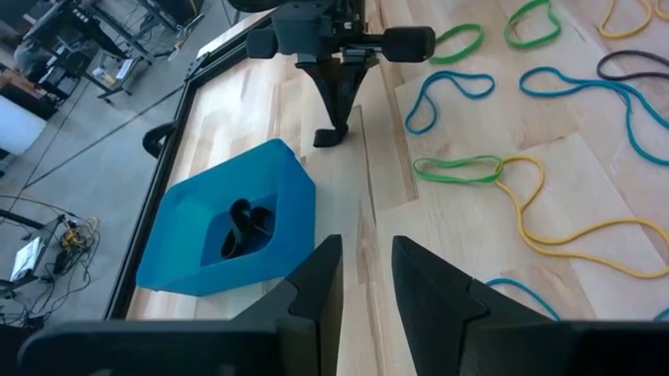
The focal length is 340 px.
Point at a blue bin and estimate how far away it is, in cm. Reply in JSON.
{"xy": [220, 187], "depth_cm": 40.2}
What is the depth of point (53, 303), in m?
2.35
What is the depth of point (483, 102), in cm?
31.5
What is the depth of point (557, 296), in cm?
21.2
